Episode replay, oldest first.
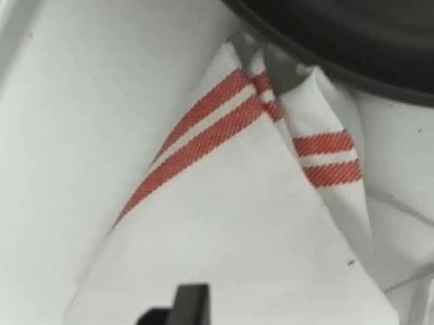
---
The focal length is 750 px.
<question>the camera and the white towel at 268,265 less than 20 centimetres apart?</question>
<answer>no</answer>
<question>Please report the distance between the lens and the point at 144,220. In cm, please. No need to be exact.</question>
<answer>34 centimetres</answer>
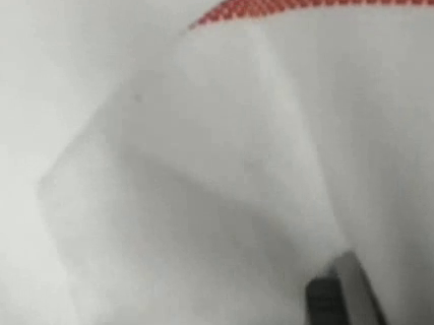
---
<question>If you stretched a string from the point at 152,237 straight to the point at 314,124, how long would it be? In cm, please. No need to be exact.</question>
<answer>4 centimetres</answer>
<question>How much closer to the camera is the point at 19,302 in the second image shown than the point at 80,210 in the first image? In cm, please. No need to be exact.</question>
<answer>19 centimetres</answer>
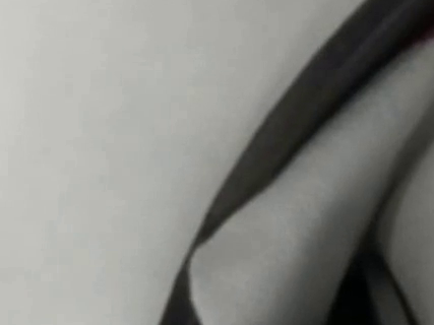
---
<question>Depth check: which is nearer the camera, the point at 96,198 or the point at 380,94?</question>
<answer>the point at 380,94</answer>
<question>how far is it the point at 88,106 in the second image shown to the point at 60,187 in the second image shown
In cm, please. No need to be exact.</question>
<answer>3 centimetres</answer>
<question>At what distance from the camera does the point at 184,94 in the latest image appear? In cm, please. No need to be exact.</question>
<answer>19 centimetres</answer>
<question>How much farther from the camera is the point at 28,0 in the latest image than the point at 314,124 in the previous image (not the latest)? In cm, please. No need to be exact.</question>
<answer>4 centimetres</answer>
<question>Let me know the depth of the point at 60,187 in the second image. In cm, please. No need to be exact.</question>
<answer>18 centimetres</answer>
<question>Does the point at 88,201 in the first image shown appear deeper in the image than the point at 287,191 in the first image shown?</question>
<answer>yes</answer>
